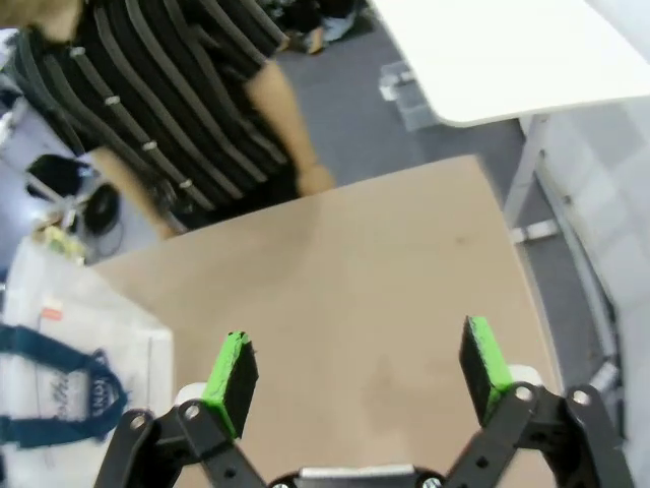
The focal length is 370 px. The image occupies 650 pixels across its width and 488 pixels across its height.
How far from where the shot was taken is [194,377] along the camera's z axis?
56.1 centimetres

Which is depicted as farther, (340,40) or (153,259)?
(340,40)

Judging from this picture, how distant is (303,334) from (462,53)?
62.4 centimetres

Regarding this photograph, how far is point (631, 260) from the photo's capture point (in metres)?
0.943

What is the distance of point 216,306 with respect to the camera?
616 mm

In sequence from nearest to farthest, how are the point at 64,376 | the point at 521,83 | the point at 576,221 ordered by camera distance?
1. the point at 64,376
2. the point at 521,83
3. the point at 576,221

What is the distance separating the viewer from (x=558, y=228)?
1362mm

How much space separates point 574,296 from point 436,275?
3.680 feet

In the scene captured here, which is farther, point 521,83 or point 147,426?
point 521,83

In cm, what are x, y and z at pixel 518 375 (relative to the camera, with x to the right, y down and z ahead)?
(5.8, 3.5, 9.3)

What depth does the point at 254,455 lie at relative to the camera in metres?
0.468

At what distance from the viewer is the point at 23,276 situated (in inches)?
14.57

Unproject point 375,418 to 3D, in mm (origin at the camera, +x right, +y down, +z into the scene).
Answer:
(72, 210, 443)

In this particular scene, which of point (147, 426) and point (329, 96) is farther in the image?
point (329, 96)

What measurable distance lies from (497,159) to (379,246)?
1278 millimetres

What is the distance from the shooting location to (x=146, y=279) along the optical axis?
71.1cm

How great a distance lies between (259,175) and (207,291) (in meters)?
0.259

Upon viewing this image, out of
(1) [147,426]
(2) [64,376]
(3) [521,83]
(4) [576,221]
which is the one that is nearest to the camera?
(1) [147,426]

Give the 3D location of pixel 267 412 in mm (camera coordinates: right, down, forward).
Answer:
(-74, 224, 495)

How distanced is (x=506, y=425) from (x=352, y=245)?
0.513m

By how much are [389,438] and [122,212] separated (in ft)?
7.009

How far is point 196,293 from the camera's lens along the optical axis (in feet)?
2.119

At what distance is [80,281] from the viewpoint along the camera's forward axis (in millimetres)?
465
